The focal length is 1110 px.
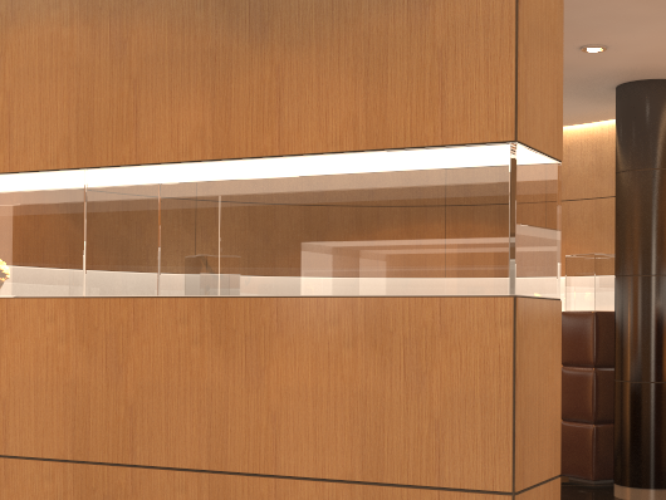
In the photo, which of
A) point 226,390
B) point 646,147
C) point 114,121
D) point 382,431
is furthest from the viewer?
point 646,147

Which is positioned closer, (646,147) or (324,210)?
(324,210)

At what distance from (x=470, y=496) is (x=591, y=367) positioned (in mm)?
6831

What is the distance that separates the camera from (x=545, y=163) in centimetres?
312

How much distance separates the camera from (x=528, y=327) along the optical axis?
9.67ft

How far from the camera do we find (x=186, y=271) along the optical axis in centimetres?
338

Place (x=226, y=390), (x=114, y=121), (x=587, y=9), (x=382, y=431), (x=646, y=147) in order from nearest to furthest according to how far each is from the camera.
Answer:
1. (x=382, y=431)
2. (x=226, y=390)
3. (x=114, y=121)
4. (x=587, y=9)
5. (x=646, y=147)

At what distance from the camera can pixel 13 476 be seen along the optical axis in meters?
3.65

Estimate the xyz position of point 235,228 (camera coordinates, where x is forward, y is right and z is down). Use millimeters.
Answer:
(3305, -283, -63)

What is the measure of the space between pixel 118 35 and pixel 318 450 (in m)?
1.43

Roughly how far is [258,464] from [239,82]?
1.11 m

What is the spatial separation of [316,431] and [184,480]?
0.48m

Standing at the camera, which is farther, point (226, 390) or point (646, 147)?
point (646, 147)

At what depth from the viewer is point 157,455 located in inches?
133

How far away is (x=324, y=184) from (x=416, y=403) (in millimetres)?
675

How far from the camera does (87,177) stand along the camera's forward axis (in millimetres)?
3582

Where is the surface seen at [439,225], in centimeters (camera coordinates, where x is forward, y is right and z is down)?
(299, 29, -7)

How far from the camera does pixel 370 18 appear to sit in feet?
10.3

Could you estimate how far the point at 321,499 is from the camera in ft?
10.2

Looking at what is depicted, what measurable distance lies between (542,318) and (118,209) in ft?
4.45

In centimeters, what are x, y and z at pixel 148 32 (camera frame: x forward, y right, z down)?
(349, -56, -66)

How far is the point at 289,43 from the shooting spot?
3.25 m

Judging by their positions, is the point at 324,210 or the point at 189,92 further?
the point at 189,92
